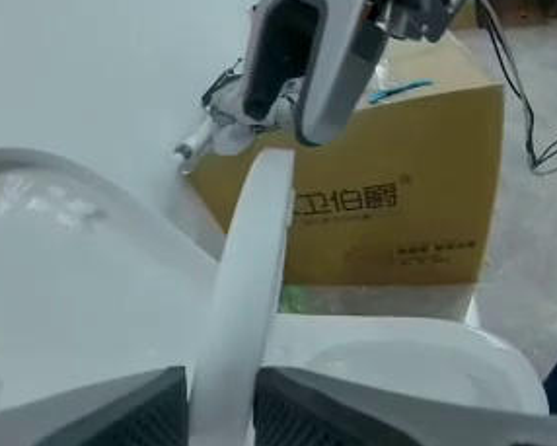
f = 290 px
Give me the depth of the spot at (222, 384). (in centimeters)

~10.1 centimeters

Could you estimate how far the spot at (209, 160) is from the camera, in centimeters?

~76.6 centimeters

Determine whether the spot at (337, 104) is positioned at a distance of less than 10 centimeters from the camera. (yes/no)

no

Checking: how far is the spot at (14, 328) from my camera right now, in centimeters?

~22.7 centimeters

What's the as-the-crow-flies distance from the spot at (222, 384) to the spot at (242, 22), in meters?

~1.624 meters

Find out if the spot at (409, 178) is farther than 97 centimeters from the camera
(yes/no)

no

